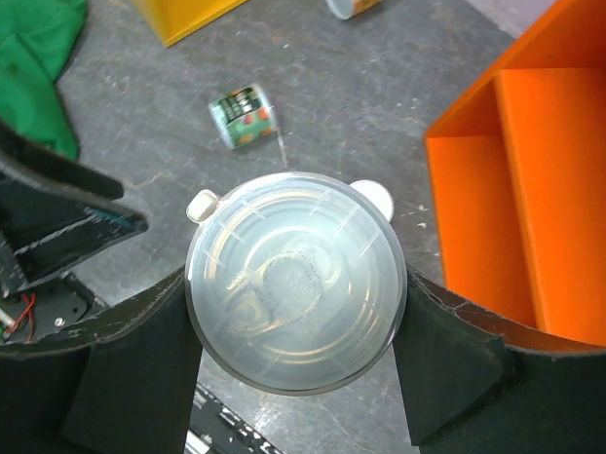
[request] Depth of the short pale-lidded can at <295, 273> from the viewer?
Options: 0.16m | 0.11m
[reply] 0.11m
[request] distance from camera to point <422, 283>?
Options: 0.11m | 0.22m
[reply] 0.11m
[request] From the camera's point of view, which is nearer: point <382, 393> or point <460, 44>?
Options: point <382, 393> | point <460, 44>
[reply] point <382, 393>
